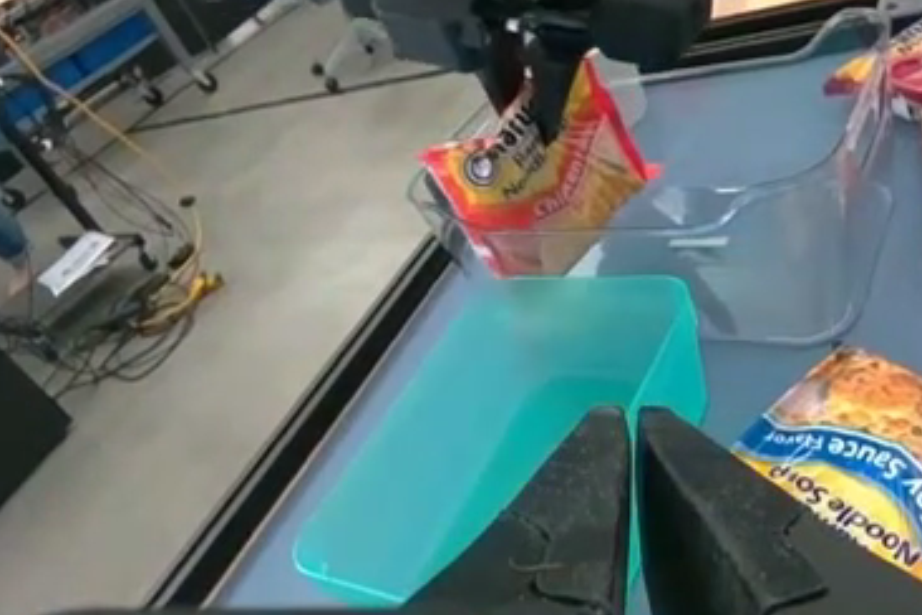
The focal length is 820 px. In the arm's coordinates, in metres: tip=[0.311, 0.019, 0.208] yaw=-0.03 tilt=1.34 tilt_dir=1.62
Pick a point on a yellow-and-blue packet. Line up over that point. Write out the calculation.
Yellow-and-blue packet: pixel (915, 470)
Spot straight below the gripper: below the picture
Gap right in the picture ≈ 0.069 m
Gap up in the picture ≈ 0.133 m
Picture right, in the arm's axes = (cos(yaw), sin(yaw)) = (cos(-0.03), sin(-0.03)) = (1.000, -0.030)
Picture up, in the arm's axes = (-sin(yaw), cos(yaw)) = (0.030, 1.000)
Move = gap right * picture right + gap up * picture up = 0.069 * (1.000, -0.030) + 0.133 * (0.030, 1.000) = (0.073, 0.131) m
Goal = tip + move = (0.311, 0.019) + (0.073, 0.131) = (0.384, 0.150) m
Distance to move = sqrt(0.073^2 + 0.131^2) = 0.150 m
Lined up before the move (within 0.02 m)? 0.150 >= 0.02, so no
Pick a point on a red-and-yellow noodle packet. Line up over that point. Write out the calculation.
Red-and-yellow noodle packet: pixel (535, 190)
Spot straight below the gripper: below the picture
Gap right in the picture ≈ -0.057 m
Gap up in the picture ≈ 0.295 m
Picture right, in the arm's axes = (cos(yaw), sin(yaw)) = (cos(-0.03), sin(-0.03)) = (1.000, -0.030)
Picture up, in the arm's axes = (-sin(yaw), cos(yaw)) = (0.030, 1.000)
Move = gap right * picture right + gap up * picture up = -0.057 * (1.000, -0.030) + 0.295 * (0.030, 1.000) = (-0.048, 0.297) m
Goal = tip + move = (0.311, 0.019) + (-0.048, 0.297) = (0.263, 0.316) m
Distance to move = sqrt((-0.048)^2 + 0.297^2) = 0.301 m
Lined up before the move (within 0.02 m)? 0.301 >= 0.02, so no
